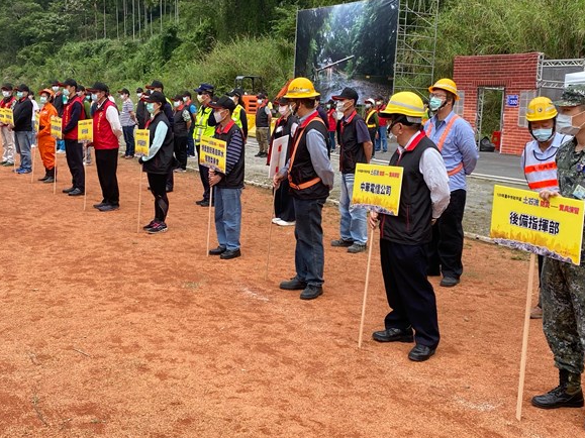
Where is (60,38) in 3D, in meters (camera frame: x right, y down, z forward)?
(-26.11, -20.27, 70.78)

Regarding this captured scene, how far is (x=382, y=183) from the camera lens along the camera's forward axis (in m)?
4.78

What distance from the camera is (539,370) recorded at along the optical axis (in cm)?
471

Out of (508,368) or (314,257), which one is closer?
(508,368)

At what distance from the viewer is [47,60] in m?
65.7

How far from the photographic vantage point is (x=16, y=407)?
13.1 feet

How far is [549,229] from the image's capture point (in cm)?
370

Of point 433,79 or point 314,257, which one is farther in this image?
point 433,79

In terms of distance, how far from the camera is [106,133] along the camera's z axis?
9732 millimetres

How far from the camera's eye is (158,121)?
27.9 feet

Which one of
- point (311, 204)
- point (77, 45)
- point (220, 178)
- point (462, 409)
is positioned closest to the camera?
point (462, 409)

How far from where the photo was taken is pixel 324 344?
5.11 meters

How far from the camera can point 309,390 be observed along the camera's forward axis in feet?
14.1

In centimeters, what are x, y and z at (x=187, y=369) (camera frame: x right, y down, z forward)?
(-74, 107, 457)

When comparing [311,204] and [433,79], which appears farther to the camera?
[433,79]

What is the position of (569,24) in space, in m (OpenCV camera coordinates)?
(9.59, -6.73, 21.58)

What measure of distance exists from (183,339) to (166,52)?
56810 mm

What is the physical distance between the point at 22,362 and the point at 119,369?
72 cm

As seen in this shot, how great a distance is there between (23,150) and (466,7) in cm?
1924

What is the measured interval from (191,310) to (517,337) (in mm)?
2858

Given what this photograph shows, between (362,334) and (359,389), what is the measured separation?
813mm

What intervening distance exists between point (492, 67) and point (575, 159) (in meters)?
19.1

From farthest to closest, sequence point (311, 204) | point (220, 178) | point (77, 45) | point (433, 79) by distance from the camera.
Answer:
point (77, 45) > point (433, 79) > point (220, 178) > point (311, 204)
